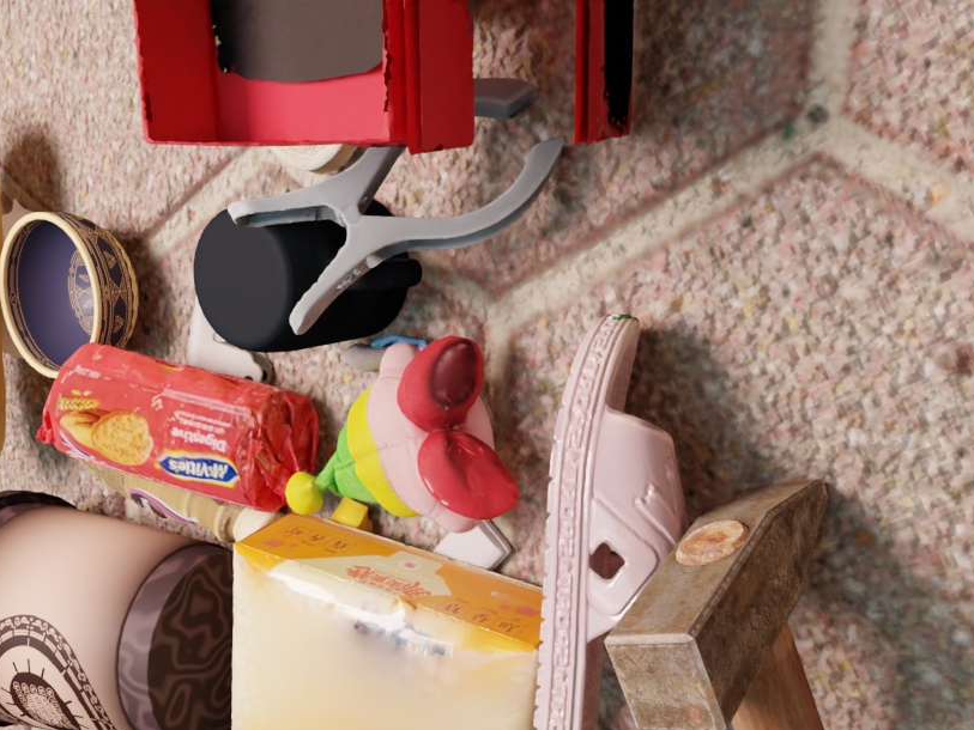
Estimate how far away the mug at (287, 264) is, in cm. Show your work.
Endpoints: (194, 256), (420, 282)
Real size: about 12.4 cm
Size in pixels = sqrt((420 - 194)^2 + (282 - 256)^2) = 227 px
Focal length: about 1100 px
Distance = focal length * real size / size in pixels = 1100 * 12.4 / 227 = 60.1 cm
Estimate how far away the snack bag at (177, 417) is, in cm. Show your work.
Endpoints: (48, 394), (316, 460)
Real size: about 17.1 cm
Size in pixels = sqrt((316 - 48)^2 + (460 - 394)^2) = 276 px
Distance = focal length * real size / size in pixels = 1100 * 17.1 / 276 = 68.2 cm
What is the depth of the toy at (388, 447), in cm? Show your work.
Endpoints: (286, 490), (518, 489)
Real size: about 12.8 cm
Size in pixels = sqrt((518 - 286)^2 + (490 - 489)^2) = 232 px
Distance = focal length * real size / size in pixels = 1100 * 12.8 / 232 = 60.7 cm
